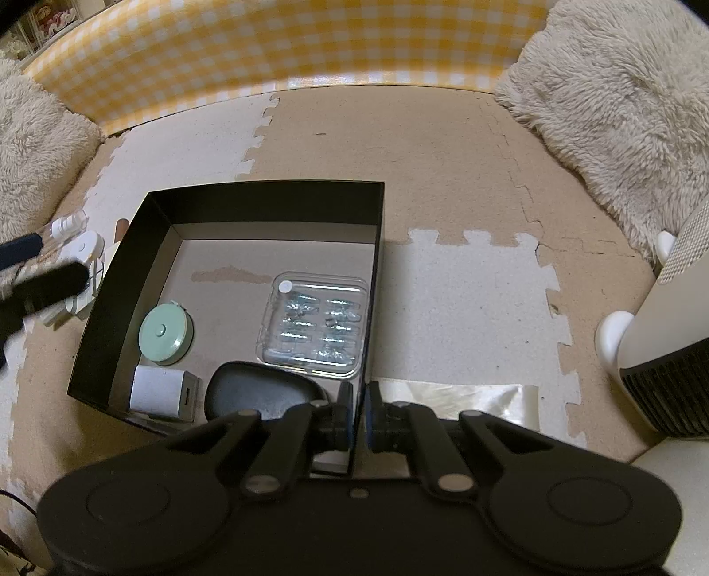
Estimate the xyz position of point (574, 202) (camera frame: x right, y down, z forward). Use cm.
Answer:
(21.9, -10.8, 27.8)

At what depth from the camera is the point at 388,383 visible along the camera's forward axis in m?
0.213

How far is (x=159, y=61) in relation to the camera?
12.02 inches

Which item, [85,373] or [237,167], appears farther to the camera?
[237,167]

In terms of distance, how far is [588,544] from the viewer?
0.105ft

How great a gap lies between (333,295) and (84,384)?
0.197 metres

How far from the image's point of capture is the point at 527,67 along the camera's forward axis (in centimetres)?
28.8

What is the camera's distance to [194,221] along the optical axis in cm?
24.9

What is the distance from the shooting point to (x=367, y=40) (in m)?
0.322

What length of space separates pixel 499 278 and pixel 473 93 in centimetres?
30.9

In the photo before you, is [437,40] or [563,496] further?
[437,40]

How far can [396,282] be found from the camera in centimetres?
24.7

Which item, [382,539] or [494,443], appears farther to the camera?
[494,443]

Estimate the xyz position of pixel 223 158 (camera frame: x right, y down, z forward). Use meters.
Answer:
(-0.161, -0.173, 0.331)

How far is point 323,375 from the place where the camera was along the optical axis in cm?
21.2

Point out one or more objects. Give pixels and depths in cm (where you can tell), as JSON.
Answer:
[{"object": "yellow checked bolster", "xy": [288, 49], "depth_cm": 33.1}, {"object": "mint round tape measure", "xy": [165, 332], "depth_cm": 22.1}, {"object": "black box", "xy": [266, 193], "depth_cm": 21.8}, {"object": "white heater", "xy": [664, 346]}, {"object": "white charger cube", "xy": [161, 392], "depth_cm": 18.9}, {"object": "shiny foil sheet", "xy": [460, 399], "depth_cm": 20.3}]

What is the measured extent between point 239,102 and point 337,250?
0.332 m

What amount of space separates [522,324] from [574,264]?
0.086 metres
